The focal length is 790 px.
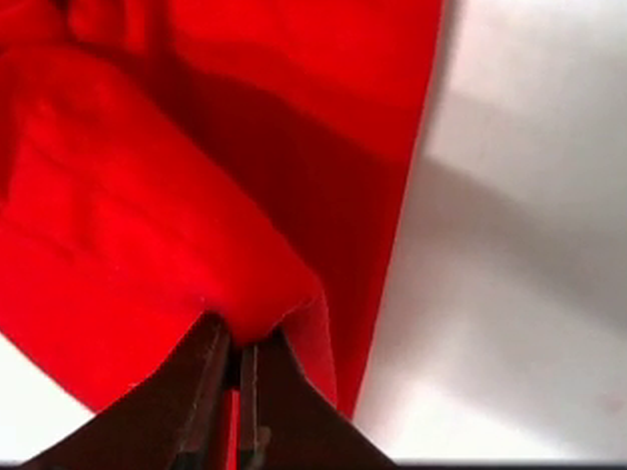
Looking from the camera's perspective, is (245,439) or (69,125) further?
(69,125)

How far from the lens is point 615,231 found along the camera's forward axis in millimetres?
166

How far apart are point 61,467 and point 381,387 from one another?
0.543 feet

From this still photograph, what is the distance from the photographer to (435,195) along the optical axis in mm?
186

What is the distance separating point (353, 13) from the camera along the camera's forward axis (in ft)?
0.554

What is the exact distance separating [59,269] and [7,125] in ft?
0.199

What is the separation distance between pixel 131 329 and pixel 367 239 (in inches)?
3.65

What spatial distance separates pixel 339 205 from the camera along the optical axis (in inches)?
7.76

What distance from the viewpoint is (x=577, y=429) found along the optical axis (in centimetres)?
20.1

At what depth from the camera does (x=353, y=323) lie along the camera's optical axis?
216 millimetres

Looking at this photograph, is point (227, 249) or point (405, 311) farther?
point (405, 311)

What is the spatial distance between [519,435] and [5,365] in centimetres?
26.8

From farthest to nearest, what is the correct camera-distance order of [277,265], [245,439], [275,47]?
[275,47] > [277,265] > [245,439]

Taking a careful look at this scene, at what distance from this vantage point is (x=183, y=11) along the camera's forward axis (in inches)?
7.65

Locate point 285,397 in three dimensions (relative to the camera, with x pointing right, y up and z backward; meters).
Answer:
(-0.004, -0.021, -0.101)

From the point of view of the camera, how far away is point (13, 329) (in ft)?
0.994

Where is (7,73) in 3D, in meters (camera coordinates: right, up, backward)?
(-0.081, 0.043, -0.204)

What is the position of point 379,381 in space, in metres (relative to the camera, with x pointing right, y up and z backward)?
(0.019, -0.043, -0.233)

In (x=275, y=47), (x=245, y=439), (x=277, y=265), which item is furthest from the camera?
(x=275, y=47)

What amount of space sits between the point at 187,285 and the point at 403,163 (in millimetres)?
58

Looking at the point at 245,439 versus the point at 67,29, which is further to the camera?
the point at 67,29

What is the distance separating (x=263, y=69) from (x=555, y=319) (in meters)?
0.091

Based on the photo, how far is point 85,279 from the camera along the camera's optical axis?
243mm
